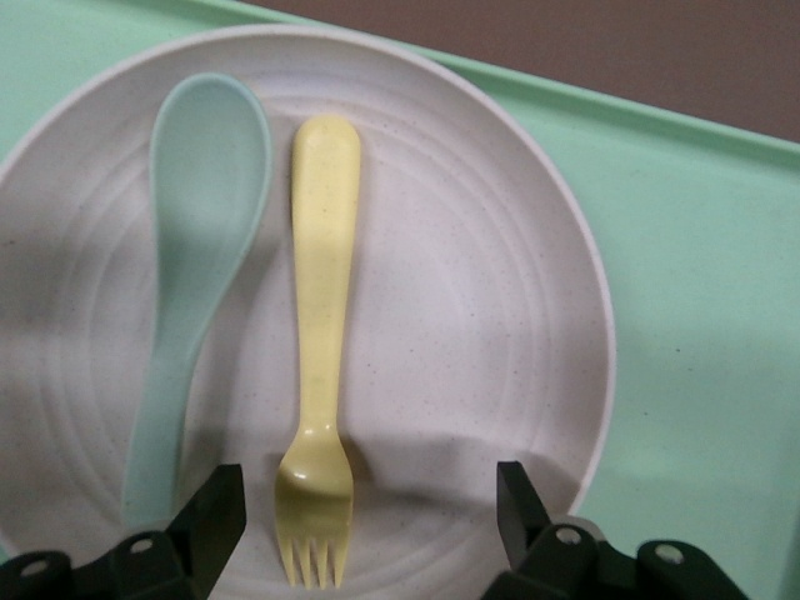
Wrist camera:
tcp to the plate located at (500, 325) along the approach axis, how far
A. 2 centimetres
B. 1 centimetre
B. 1 centimetre
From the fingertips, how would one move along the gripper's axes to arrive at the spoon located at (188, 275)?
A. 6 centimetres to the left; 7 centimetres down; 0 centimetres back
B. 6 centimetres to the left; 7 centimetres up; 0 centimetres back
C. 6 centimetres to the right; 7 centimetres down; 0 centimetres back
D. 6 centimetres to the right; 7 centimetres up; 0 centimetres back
B. 6 centimetres to the left; 7 centimetres up; 0 centimetres back
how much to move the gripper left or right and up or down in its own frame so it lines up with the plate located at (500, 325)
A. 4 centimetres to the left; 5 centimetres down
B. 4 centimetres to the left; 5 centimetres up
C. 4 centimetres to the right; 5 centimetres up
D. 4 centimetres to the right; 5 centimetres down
C. 4 centimetres to the right; 5 centimetres up
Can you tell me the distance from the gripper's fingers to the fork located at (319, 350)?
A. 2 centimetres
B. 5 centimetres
B. 5 centimetres
